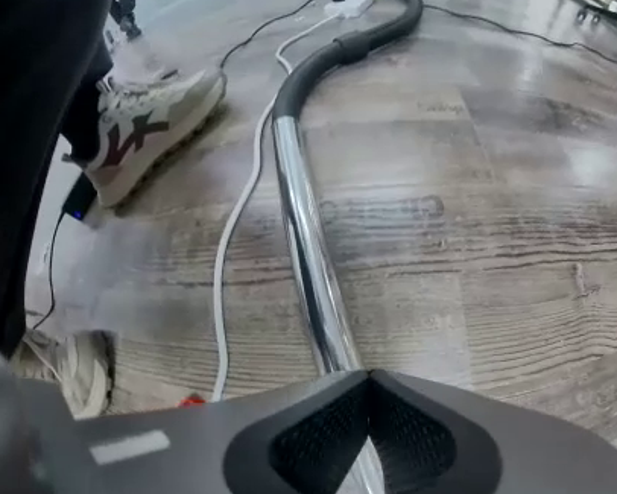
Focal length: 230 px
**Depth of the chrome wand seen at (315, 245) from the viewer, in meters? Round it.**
approximately 0.21 meters

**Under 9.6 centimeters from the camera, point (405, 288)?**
no

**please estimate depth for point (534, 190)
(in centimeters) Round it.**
approximately 17 centimeters

